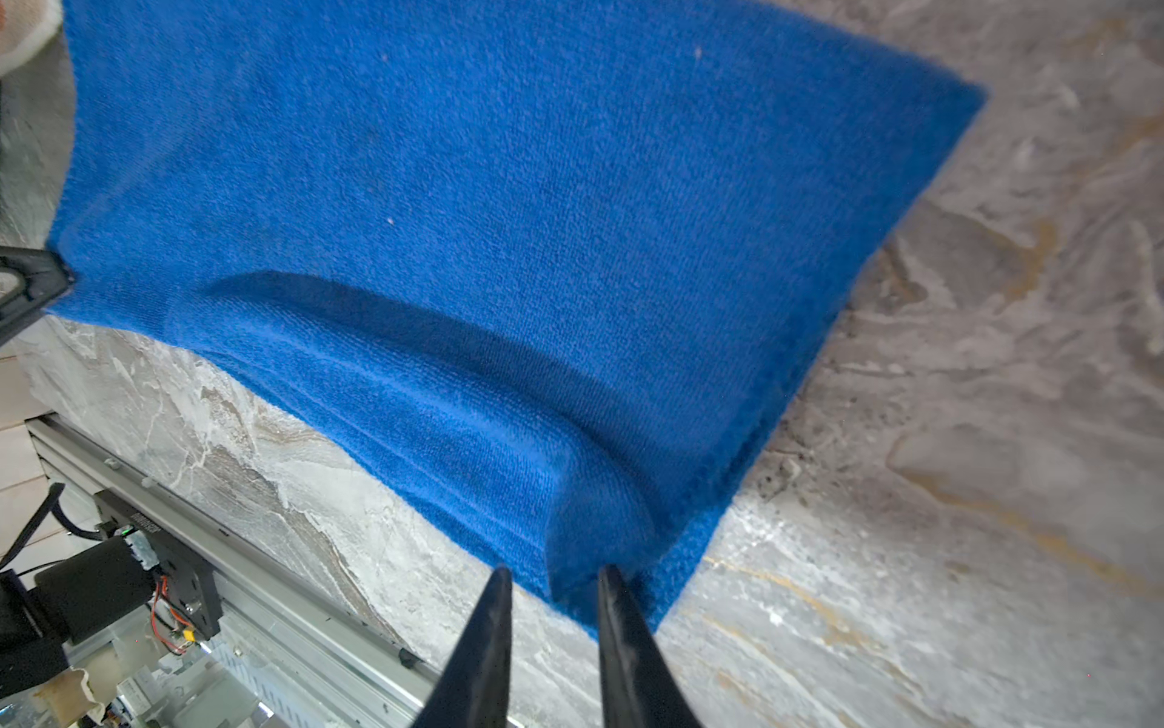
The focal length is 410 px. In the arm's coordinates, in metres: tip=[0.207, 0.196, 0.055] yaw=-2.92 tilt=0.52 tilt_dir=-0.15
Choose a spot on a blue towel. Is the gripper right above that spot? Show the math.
Blue towel: pixel (515, 233)
Spot straight below the gripper: (614, 487)
Offset right in the image ≈ -0.022 m
Offset up in the image ≈ 0.074 m
Image right, in the arm's axes = (cos(yaw), sin(yaw)) = (cos(-2.92), sin(-2.92)) = (-0.976, -0.220)
Image up, in the arm's axes = (-sin(yaw), cos(yaw)) = (0.220, -0.976)
Move = offset right * image right + offset up * image up = -0.022 * (-0.976, -0.220) + 0.074 * (0.220, -0.976) = (0.038, -0.067) m
Target = tip + move = (0.207, 0.196) + (0.038, -0.067) = (0.245, 0.129) m
Length of the move = sqrt(0.038^2 + (-0.067)^2) = 0.077 m
Lined up (within 0.02 m)? 0.077 >= 0.02, so no
